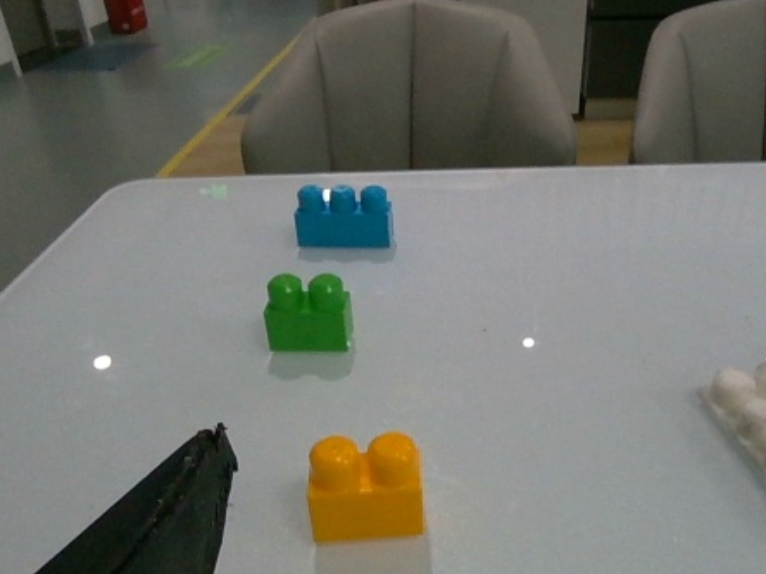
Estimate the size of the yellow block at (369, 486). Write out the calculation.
True size: about 6.3 cm
Opposite edges: (307, 492), (422, 482)
Size in pixels = sqrt((422 - 307)^2 + (492 - 482)^2) = 115 px
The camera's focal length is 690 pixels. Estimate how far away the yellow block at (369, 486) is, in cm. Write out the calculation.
Distance from the camera = focal length * true size / size in pixels = 690 * 6.3 / 115 = 37.8 cm
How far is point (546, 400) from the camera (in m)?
0.494
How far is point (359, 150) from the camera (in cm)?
101.8
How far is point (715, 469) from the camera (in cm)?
42.8
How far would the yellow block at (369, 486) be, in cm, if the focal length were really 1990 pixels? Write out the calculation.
Distance from the camera = focal length * true size / size in pixels = 1990 * 6.3 / 115 = 109.0 cm
